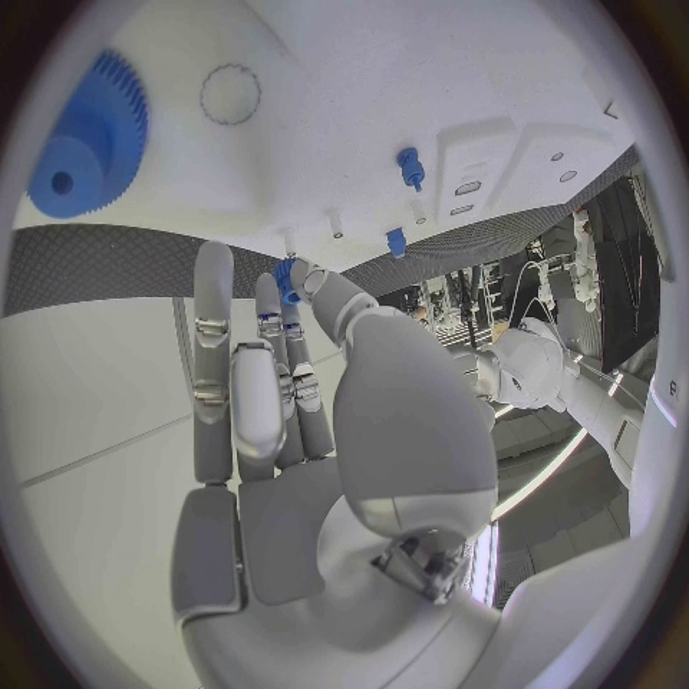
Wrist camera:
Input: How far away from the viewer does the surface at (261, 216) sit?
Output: 123 mm from the camera.
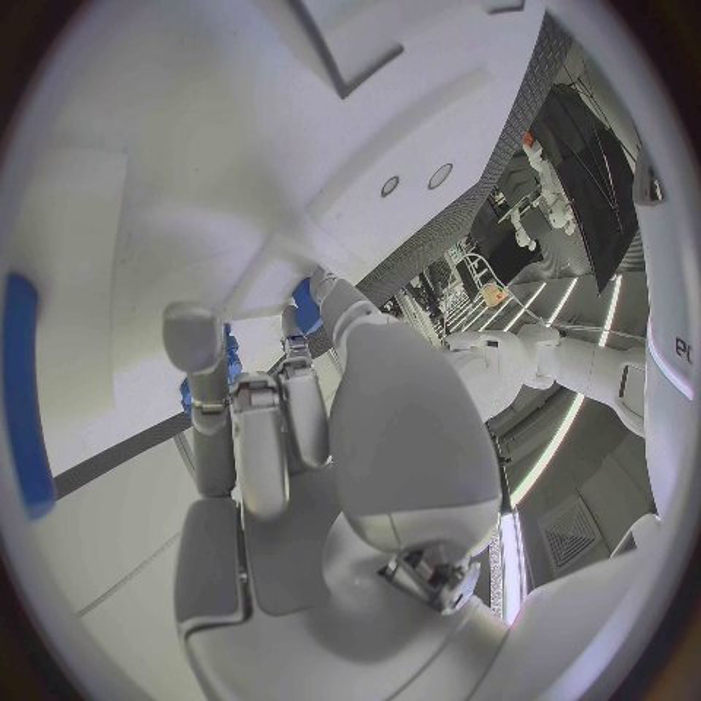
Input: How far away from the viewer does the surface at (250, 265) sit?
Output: 87 mm from the camera.
